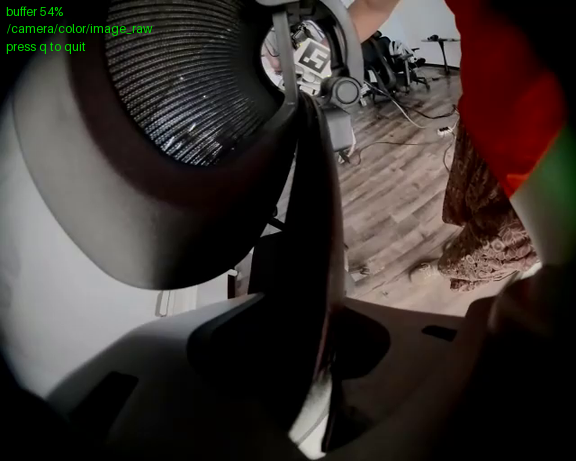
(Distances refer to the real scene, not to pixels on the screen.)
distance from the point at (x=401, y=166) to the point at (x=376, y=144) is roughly 45.9 centimeters
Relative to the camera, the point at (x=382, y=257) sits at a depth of 83.6 centimeters.
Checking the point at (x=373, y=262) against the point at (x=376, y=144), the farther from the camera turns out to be the point at (x=376, y=144).
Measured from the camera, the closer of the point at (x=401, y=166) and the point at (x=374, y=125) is the point at (x=401, y=166).
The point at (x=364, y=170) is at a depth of 121.0 centimeters.
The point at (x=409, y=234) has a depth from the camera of 77.5 centimeters.
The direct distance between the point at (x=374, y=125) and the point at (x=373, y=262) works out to 178.1 centimeters.
